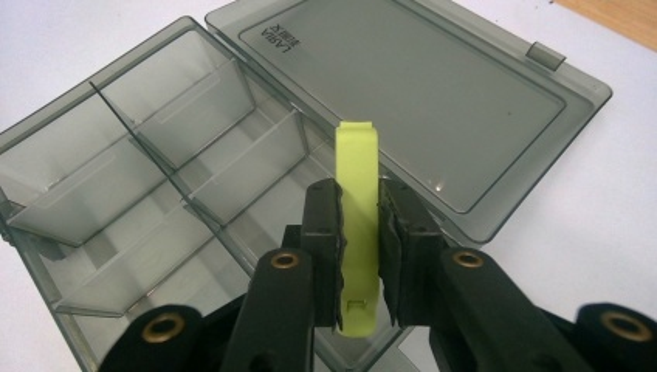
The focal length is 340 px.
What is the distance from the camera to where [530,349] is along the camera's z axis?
4.7 cm

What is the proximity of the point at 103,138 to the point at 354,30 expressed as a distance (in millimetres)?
172

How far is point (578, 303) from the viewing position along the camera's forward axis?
0.155 metres

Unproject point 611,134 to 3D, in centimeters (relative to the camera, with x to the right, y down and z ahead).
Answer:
(15.9, -2.9, 18.8)

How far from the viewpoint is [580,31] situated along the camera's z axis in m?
0.220

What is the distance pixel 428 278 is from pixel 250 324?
1.61 inches

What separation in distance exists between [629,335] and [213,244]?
0.164m

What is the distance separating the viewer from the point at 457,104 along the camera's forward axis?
7.77 inches

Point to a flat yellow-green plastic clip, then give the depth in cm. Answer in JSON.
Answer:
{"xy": [358, 210], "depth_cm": 8.9}

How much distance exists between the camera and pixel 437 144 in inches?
7.33

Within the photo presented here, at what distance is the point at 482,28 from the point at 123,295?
25.5 cm

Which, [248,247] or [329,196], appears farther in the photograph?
[248,247]

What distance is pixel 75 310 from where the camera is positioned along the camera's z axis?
0.136 metres

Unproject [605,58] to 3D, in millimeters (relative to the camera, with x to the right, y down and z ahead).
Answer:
(174, -80, 210)

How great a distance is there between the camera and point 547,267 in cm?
16.2

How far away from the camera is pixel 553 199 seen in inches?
6.92

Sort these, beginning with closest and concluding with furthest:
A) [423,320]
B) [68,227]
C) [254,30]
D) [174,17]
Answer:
[423,320] < [68,227] < [254,30] < [174,17]

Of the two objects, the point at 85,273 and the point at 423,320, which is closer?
the point at 423,320
